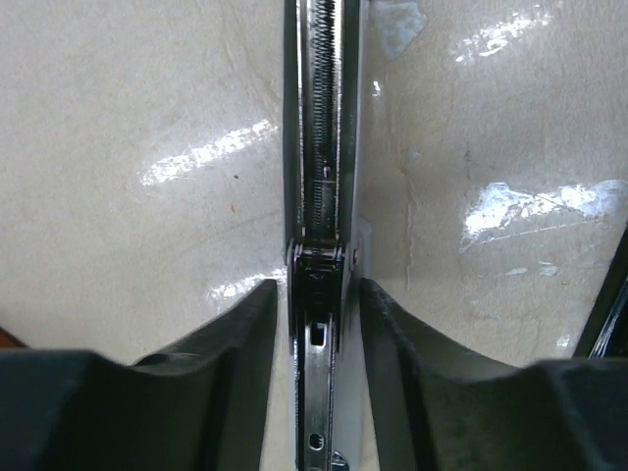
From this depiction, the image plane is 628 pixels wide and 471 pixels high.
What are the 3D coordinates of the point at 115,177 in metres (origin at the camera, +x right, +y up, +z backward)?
(-0.087, 0.027, -0.161)

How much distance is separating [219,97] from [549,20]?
0.360 ft

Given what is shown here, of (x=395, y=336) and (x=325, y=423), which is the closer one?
(x=395, y=336)

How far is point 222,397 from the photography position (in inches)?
2.61

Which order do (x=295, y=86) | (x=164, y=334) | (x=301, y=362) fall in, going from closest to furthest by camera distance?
(x=295, y=86) < (x=301, y=362) < (x=164, y=334)

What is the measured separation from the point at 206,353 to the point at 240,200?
8.7 centimetres

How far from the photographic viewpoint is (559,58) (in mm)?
117

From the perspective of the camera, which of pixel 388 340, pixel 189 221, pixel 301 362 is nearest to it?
pixel 388 340

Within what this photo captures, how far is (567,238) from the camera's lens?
13.7 cm

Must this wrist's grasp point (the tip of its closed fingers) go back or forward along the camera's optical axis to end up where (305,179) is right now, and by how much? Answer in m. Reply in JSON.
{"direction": "back", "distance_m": 0.028}

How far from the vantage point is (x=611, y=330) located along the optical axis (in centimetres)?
14.4

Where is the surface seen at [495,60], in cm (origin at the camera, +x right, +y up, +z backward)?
(5.4, 5.7, -12.0)

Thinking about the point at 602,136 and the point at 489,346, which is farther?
the point at 489,346

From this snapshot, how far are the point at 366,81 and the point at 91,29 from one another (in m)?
0.102

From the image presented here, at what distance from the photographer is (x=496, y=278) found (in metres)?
0.148

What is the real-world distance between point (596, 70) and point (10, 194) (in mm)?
236

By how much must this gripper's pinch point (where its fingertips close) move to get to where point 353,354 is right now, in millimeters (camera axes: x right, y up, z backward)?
(15, -31, -17)

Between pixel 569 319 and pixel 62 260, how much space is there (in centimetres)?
22.6

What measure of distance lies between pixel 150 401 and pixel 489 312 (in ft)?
0.458

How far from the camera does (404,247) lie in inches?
5.91

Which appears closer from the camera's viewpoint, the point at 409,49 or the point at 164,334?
the point at 409,49

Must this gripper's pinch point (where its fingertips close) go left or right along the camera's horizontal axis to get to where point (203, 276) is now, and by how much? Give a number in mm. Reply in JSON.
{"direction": "left", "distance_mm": 52}

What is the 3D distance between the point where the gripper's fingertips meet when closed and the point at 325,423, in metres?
0.056

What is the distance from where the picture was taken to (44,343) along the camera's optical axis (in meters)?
0.211

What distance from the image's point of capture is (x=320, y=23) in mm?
105

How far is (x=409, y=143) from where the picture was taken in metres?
0.135

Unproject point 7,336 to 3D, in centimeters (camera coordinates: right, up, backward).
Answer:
(-17.5, -5.3, -21.2)
